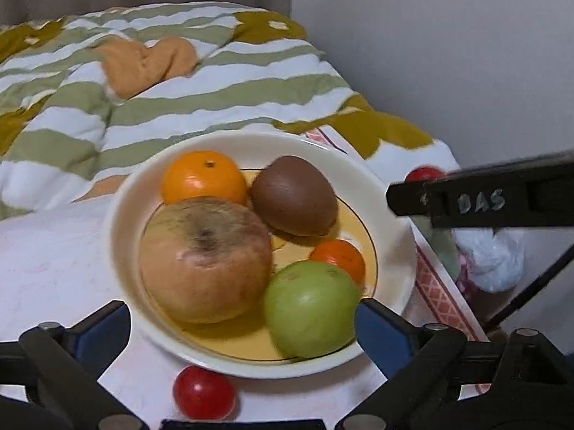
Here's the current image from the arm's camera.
Prompt: I'm wondering whether the brownish apple at column 205, row 250 is less wide than 2 inches.
Response: no

Prompt: If I drew a straight line from the plate at column 238, row 348 to the green fruit at column 313, row 300, how long would it be? Use a full sentence.
Response: The estimated distance from the green fruit at column 313, row 300 to the plate at column 238, row 348 is 2.3 inches.

Prompt: Looking at this photo, what's the depth of the brownish apple at column 205, row 250? Use a full sentence.
Response: The image puts the brownish apple at column 205, row 250 at a depth of 7.9 inches.

